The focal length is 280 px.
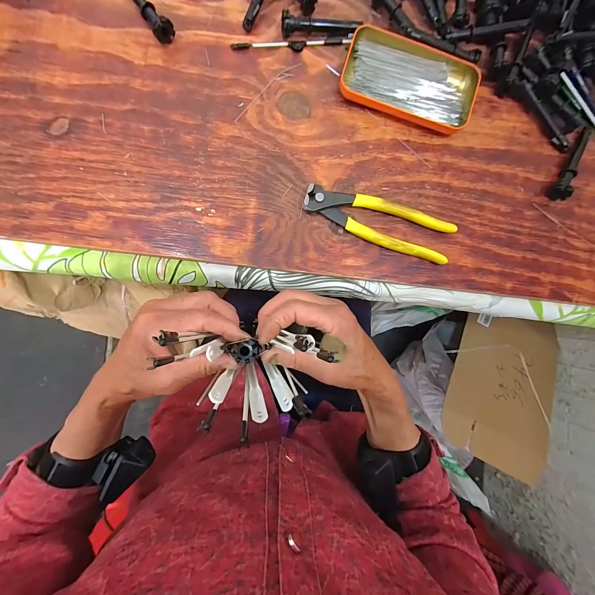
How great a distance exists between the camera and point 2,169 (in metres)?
0.28

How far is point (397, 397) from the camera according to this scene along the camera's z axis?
0.28 m

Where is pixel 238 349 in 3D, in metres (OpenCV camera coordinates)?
(-0.051, 0.045, 0.240)

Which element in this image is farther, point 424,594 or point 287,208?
point 287,208

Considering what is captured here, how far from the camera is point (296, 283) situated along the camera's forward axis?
31.6 cm

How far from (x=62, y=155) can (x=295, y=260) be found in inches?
10.20

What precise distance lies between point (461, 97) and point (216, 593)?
0.48m

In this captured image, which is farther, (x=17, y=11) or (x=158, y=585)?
(x=17, y=11)

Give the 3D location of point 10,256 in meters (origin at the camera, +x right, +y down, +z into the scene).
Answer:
(-0.302, -0.044, 0.291)

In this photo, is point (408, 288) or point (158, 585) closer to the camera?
point (158, 585)

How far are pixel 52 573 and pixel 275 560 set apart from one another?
0.581 feet

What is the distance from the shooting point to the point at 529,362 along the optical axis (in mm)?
806

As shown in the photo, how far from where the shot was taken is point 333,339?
25.3 centimetres

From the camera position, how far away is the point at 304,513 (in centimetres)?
20.8

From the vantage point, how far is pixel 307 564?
17.5cm

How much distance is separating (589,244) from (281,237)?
0.36 m

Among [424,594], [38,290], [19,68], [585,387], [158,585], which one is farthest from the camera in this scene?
[585,387]

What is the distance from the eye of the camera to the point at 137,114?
290mm

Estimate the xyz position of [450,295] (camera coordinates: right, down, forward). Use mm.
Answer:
(181, -2, 327)

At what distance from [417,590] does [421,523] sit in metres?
0.14

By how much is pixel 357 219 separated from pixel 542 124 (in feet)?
0.84

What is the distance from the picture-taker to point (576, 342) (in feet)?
2.76

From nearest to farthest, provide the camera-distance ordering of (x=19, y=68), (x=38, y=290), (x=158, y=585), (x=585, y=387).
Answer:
(x=158, y=585) → (x=19, y=68) → (x=38, y=290) → (x=585, y=387)
